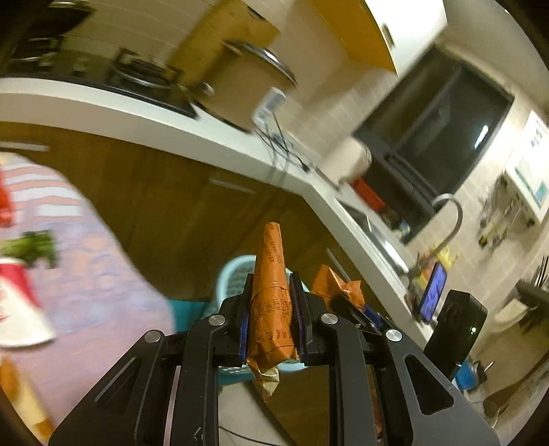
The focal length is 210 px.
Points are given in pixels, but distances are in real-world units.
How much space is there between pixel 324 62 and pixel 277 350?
1.24 m

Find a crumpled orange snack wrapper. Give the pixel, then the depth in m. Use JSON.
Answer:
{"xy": [271, 246], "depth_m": 0.121}

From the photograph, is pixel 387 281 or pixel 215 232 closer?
pixel 387 281

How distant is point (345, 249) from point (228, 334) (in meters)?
0.52

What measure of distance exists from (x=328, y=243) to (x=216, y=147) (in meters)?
0.40

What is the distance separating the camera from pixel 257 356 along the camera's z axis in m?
0.07

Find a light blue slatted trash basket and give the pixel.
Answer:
(233,274)

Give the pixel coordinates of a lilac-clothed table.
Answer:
(85, 274)

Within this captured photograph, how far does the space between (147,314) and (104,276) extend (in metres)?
0.07

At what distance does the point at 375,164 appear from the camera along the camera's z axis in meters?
1.07

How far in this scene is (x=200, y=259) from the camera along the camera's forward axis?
672 mm

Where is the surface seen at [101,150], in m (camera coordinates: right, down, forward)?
(-0.296, -0.133, 0.250)

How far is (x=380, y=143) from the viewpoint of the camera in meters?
1.06

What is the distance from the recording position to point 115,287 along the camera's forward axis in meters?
0.18

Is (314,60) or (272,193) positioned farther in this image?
(314,60)

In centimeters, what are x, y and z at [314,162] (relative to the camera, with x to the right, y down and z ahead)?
(20.4, -33.0, 102.1)

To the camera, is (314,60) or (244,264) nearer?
(244,264)

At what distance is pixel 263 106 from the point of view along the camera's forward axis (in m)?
0.51

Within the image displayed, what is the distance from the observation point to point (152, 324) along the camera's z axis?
0.18 metres

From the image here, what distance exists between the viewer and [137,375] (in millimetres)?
47
